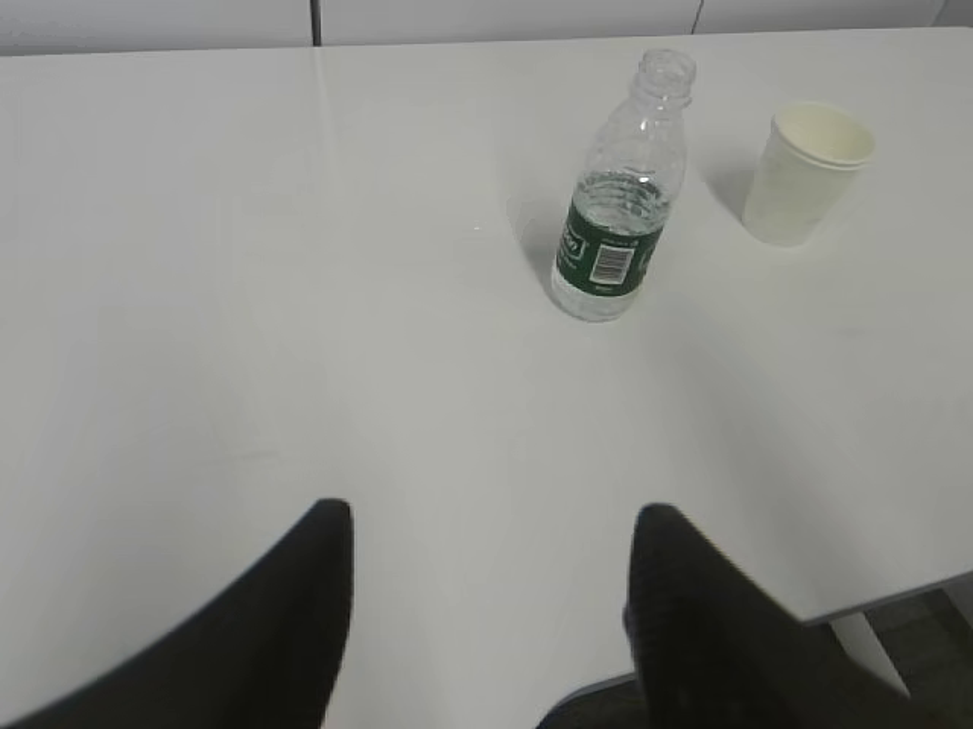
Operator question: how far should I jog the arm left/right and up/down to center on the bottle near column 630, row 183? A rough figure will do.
right: 74 mm; up: 6 mm

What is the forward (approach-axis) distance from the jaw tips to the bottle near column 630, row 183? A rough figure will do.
about 310 mm

